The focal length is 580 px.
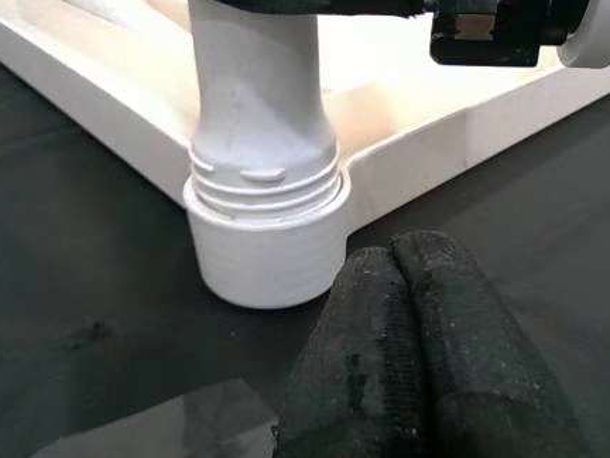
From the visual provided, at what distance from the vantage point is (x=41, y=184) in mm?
279

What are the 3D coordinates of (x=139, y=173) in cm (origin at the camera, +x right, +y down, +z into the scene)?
(-7.9, -2.7, 28.4)

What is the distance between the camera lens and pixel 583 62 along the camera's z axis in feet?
0.449

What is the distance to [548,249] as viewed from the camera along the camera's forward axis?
8.93 inches

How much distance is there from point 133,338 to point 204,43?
97 millimetres

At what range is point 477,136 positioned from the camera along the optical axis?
265mm

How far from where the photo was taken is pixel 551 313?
0.198 metres

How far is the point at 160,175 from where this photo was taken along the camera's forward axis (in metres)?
0.256

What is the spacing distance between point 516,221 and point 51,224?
198 millimetres

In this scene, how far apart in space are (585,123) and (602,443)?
22.2cm

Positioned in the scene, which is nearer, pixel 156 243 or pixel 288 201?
pixel 288 201

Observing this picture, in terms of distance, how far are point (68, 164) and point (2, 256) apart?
73 mm

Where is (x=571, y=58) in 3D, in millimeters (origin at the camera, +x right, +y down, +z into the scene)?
(67, -43, 138)

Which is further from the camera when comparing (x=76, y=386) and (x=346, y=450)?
(x=76, y=386)

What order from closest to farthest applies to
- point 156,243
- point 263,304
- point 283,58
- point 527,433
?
point 527,433 → point 283,58 → point 263,304 → point 156,243

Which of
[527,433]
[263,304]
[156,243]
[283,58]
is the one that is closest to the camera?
[527,433]

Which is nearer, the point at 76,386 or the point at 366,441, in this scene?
the point at 366,441

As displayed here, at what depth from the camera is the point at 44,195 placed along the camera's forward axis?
27.0cm

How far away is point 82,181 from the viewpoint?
27.9 cm

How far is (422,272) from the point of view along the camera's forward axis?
7.8 cm

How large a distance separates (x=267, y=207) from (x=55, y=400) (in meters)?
0.083

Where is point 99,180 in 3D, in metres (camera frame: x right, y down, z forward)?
(-0.096, -0.023, 0.280)

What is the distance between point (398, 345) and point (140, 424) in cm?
12.2
